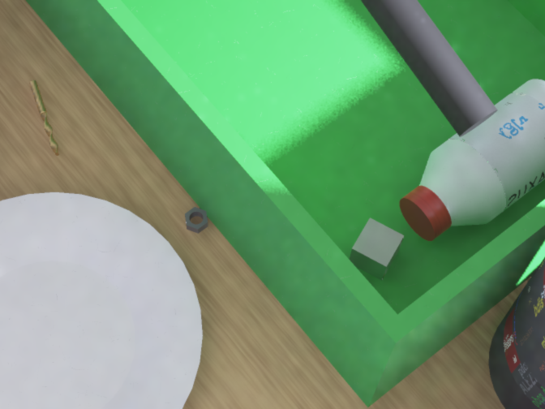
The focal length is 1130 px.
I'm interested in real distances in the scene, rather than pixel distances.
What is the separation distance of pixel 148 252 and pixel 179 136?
7.5 cm

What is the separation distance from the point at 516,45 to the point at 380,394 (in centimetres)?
25.3

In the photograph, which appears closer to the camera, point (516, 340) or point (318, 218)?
point (516, 340)

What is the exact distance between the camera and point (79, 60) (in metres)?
0.712

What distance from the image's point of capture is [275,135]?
69.9 centimetres

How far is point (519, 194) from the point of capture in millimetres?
652

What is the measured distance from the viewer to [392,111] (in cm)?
70.9

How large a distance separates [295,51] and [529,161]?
171mm

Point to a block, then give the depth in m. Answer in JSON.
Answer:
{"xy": [375, 248], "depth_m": 0.646}

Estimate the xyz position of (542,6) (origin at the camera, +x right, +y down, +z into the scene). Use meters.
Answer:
(0.172, -0.126, 0.718)

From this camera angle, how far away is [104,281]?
65.5 cm

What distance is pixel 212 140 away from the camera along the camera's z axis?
576 millimetres

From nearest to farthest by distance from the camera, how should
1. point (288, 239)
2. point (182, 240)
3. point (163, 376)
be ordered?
point (288, 239) → point (163, 376) → point (182, 240)

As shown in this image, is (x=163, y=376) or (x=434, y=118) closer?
(x=163, y=376)

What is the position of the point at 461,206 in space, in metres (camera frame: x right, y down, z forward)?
(0.107, 0.001, 0.640)

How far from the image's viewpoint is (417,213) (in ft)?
2.113

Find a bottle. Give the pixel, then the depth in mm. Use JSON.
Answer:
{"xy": [495, 161], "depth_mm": 638}

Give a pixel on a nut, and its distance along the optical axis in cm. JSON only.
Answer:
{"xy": [195, 213], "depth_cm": 67.5}

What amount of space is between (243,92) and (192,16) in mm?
65

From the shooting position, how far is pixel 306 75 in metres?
0.718
